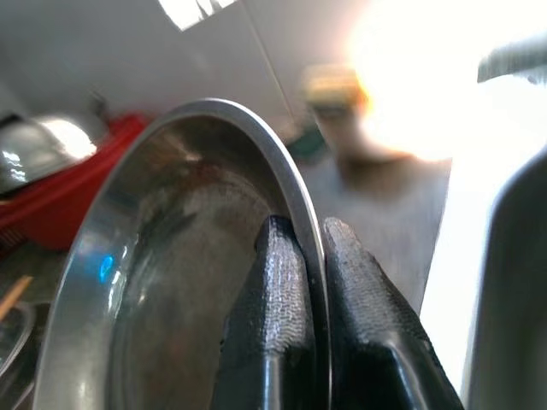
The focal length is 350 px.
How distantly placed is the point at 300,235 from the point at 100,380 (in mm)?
165

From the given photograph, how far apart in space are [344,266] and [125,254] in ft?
0.54

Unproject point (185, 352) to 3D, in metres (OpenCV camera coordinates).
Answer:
(-0.041, 0.070, 0.157)

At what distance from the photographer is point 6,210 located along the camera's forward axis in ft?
1.49

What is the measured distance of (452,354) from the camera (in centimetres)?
16.7

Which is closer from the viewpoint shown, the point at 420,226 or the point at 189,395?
the point at 189,395

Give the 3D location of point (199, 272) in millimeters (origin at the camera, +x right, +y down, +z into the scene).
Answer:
(-36, 35, 165)

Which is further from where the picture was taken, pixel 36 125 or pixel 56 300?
pixel 36 125

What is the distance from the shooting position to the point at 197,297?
0.16m

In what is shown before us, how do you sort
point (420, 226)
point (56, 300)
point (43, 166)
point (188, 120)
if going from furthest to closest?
point (43, 166)
point (420, 226)
point (56, 300)
point (188, 120)

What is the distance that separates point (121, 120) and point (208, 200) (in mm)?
485

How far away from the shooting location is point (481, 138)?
0.950 ft

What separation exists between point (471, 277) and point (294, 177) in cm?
15.7

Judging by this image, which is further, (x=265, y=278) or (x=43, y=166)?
(x=43, y=166)

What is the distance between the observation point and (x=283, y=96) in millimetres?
492

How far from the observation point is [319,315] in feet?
0.24

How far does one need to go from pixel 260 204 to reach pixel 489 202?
0.575 feet

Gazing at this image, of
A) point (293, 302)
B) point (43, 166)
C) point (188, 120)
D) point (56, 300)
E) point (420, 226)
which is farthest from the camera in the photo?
point (43, 166)

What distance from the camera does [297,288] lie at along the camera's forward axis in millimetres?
68

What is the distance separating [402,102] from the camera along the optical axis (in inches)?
12.00

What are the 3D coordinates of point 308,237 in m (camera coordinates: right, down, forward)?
(0.008, 0.009, 0.081)

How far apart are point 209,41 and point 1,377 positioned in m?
0.45

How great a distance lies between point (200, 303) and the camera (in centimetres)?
15.8
